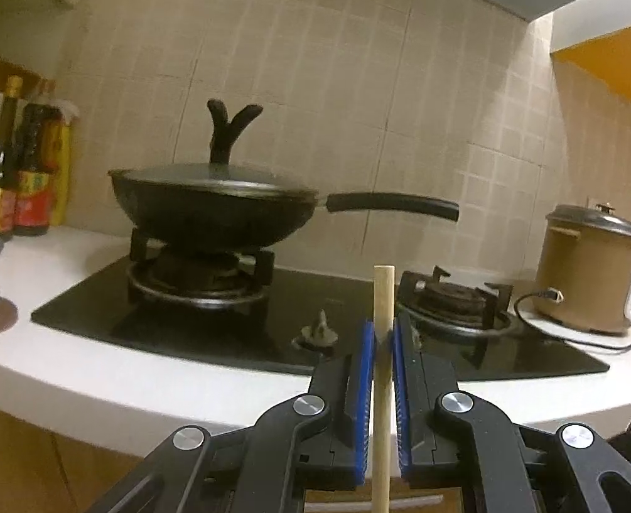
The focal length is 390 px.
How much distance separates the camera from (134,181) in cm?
41.0

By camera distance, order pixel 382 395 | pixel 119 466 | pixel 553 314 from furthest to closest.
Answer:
1. pixel 553 314
2. pixel 119 466
3. pixel 382 395

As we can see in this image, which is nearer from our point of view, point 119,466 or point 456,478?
point 456,478

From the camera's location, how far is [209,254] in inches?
21.04

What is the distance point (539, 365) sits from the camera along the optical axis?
0.423 meters

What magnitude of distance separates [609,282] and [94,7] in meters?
1.282

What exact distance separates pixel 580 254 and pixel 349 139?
54.2 cm

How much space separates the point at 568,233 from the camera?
0.633m

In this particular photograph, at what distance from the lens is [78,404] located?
0.240m

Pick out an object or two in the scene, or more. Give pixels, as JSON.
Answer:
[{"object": "pale wooden chopstick", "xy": [382, 446]}]

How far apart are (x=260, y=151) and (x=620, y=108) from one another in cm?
109.6

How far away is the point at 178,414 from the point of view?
254mm

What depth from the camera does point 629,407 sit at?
321 millimetres

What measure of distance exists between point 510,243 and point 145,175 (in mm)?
854

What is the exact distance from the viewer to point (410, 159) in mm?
833

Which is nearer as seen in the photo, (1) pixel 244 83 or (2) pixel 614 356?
(2) pixel 614 356

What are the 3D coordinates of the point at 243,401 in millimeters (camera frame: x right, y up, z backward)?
(-60, -115, -290)

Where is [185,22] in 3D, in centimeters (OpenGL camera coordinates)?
(-31.4, 50.5, -71.5)
